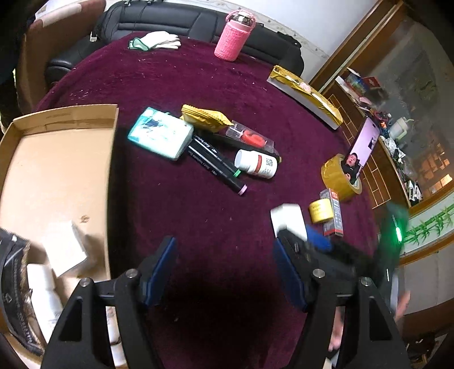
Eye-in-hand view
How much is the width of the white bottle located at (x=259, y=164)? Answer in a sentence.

To fit around the white bottle located at (x=259, y=164), the fingers should spread 3.3 centimetres.

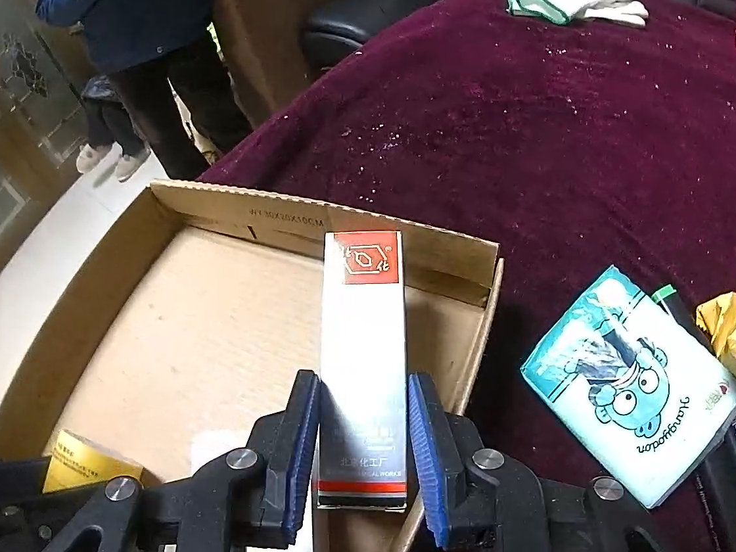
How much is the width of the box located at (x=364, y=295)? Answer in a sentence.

To fit around the box located at (x=364, y=295), the fingers should spread 2.6 centimetres.

